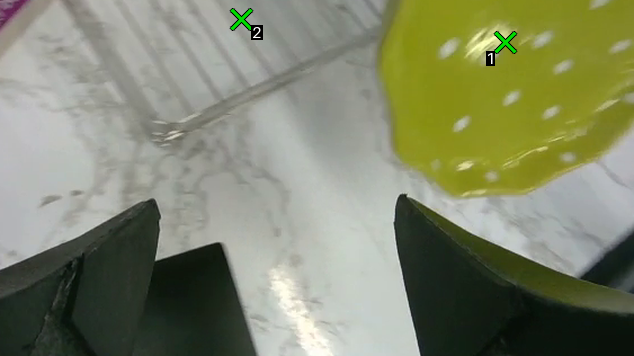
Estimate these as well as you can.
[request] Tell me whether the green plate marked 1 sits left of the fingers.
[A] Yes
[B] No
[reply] B
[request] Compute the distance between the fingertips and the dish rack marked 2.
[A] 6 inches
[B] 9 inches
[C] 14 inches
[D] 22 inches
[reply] C
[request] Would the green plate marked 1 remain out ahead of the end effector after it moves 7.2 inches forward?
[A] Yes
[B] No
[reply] B
